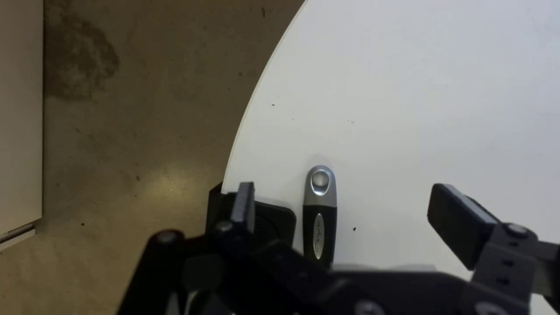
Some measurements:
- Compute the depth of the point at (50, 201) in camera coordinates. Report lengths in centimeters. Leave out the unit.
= 124.4
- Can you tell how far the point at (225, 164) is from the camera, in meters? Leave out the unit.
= 1.097
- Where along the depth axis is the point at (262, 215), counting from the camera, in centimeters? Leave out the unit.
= 28.8
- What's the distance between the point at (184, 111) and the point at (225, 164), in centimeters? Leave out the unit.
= 22.6
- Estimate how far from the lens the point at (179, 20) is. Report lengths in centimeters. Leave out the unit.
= 104.1
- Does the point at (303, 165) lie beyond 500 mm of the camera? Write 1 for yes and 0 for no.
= 0
